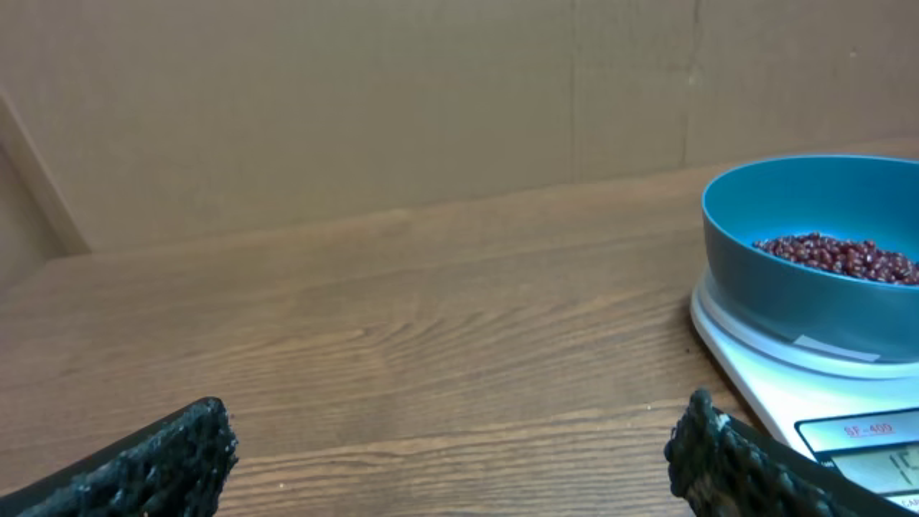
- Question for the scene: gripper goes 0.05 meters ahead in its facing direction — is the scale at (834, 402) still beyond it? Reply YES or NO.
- YES
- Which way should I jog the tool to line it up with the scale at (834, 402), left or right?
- right
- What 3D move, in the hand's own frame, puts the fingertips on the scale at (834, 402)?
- right by 0.205 meters / down by 0.110 meters / forward by 0.123 meters
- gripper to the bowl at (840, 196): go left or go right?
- right
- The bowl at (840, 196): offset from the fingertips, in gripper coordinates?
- right by 0.274 meters / down by 0.033 meters / forward by 0.250 meters
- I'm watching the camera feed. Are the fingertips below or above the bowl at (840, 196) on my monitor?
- below
